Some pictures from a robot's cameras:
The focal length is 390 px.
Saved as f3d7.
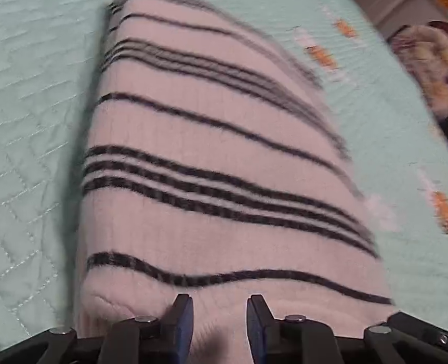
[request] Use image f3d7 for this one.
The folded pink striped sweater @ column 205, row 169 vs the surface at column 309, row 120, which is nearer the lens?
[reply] the folded pink striped sweater @ column 205, row 169
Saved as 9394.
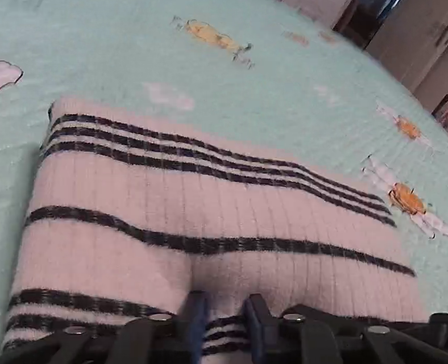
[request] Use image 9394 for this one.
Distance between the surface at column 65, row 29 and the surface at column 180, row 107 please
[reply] 0.157 m
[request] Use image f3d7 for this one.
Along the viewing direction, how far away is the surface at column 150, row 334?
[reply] 0.095 m
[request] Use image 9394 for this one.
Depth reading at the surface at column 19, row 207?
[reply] 0.176 m
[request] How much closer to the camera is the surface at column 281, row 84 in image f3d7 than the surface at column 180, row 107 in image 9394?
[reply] 0.051 m
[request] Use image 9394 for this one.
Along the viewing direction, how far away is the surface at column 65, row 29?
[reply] 0.356 m
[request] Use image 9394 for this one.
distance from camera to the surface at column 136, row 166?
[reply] 0.164 m
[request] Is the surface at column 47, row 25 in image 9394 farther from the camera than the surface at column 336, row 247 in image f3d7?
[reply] yes
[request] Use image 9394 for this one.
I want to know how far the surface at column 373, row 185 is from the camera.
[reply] 0.422 m
